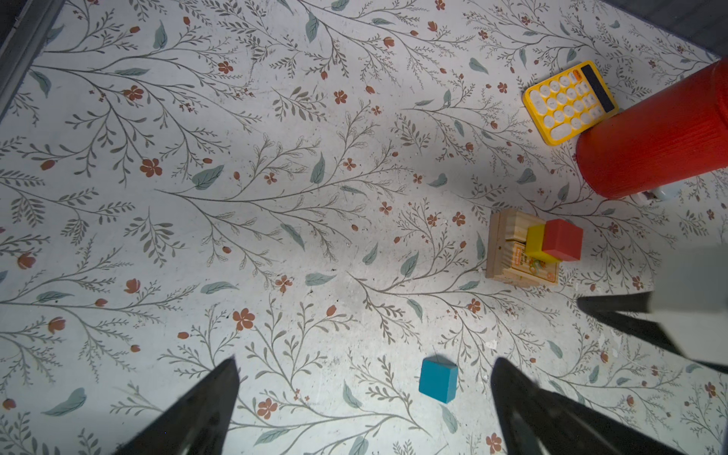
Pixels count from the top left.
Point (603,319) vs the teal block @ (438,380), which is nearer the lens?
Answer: Point (603,319) is closer.
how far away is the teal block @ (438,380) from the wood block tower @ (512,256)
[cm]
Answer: approx 14.1 cm
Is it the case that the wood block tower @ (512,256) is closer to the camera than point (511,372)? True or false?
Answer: False.
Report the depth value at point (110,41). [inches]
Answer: Depth: 10.2 in.
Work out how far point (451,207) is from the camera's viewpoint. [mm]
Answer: 312 mm.
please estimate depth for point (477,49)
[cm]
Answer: Maybe 36.6 cm.
